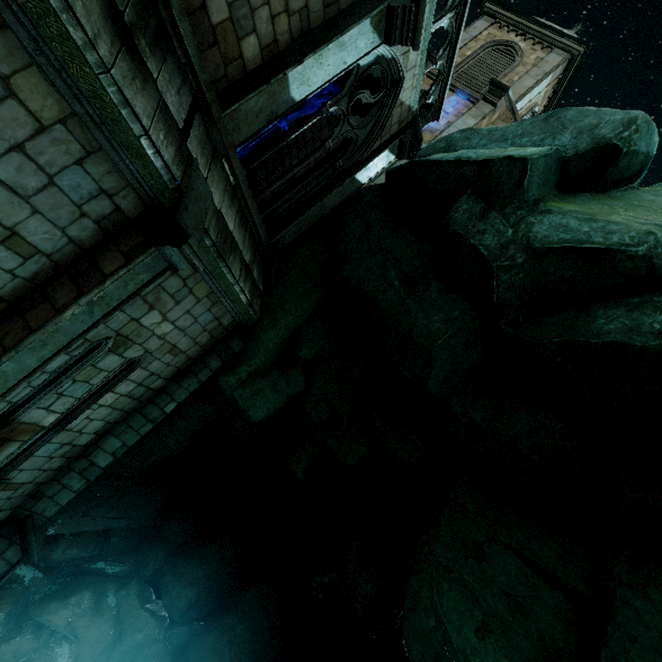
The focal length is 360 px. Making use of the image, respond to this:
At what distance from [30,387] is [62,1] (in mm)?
4881

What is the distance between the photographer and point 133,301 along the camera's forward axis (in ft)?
18.6

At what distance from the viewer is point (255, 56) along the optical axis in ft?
18.0

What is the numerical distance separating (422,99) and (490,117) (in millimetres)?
7668

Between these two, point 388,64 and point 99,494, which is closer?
point 388,64

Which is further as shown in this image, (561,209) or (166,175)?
(561,209)

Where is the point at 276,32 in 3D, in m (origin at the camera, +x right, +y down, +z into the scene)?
(-0.83, -4.53, 5.47)

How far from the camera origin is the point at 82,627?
1270 centimetres

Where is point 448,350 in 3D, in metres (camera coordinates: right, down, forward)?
(1.92, 0.32, 5.87)

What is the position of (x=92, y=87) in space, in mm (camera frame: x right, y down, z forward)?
(-2173, -2226, 3310)

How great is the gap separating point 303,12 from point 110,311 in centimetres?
532

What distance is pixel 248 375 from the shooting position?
8.53 metres

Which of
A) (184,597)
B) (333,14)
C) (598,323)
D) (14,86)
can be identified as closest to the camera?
(14,86)

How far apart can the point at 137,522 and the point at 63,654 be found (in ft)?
15.2

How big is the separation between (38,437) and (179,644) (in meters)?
13.0

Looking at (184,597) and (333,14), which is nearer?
(333,14)

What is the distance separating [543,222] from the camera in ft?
16.9

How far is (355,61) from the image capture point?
252 inches

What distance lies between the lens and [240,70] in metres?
5.47

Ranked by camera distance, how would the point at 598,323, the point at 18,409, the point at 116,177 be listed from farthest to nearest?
the point at 18,409, the point at 598,323, the point at 116,177

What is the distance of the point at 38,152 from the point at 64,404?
14.2 ft

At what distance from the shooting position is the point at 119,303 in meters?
4.77

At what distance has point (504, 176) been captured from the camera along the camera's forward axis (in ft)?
18.1
